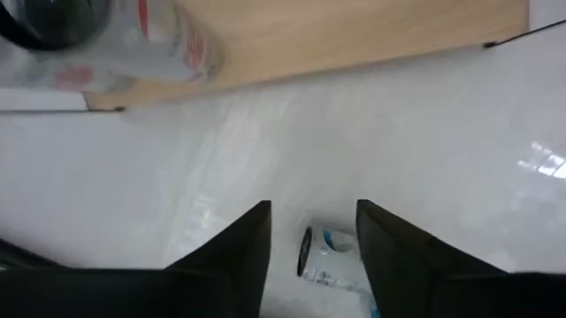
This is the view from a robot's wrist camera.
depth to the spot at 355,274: 28.3 cm
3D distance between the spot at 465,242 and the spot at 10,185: 54.8 cm
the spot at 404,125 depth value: 31.1 cm
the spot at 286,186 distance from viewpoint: 32.9 cm
